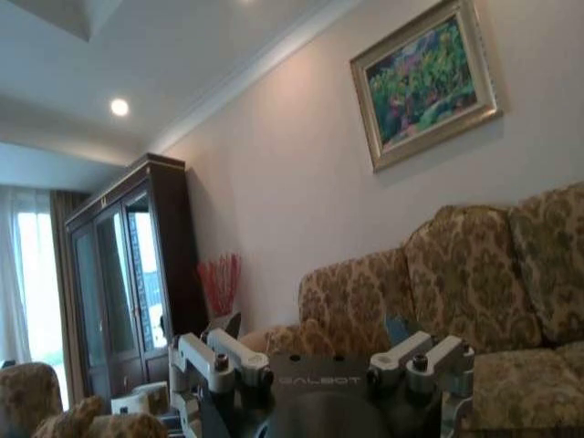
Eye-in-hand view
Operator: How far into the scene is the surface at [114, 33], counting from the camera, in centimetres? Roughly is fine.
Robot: 209 centimetres
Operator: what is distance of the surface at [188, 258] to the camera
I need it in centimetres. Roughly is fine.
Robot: 277 centimetres
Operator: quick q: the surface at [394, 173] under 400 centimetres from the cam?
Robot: Yes
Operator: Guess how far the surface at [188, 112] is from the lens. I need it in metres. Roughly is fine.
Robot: 3.01 metres
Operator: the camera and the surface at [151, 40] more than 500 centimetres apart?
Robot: No
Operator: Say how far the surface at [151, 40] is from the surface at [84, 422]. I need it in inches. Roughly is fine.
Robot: 77 inches
